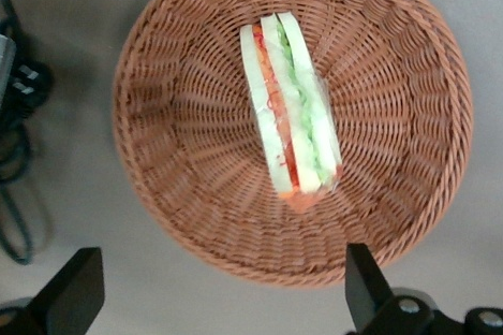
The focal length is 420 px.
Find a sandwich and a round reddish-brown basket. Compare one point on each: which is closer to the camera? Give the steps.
Sandwich: at (290, 111), depth ≈ 28.9 cm
Round reddish-brown basket: at (175, 200), depth ≈ 38.5 cm
Depths: 28.9 < 38.5
Closer: sandwich
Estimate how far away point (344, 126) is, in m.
0.37
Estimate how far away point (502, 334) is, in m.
0.09
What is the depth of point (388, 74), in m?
0.36
